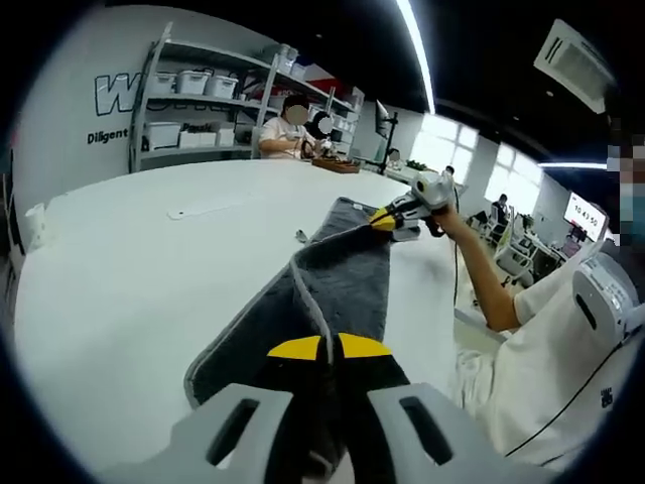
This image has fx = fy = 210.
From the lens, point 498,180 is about 159.1 in away.
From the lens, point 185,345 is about 6.6 in away.
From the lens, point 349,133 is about 178.1 in away.
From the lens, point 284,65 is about 83.0 in away.
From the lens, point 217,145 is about 86.2 in away.
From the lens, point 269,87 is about 80.6 in away.
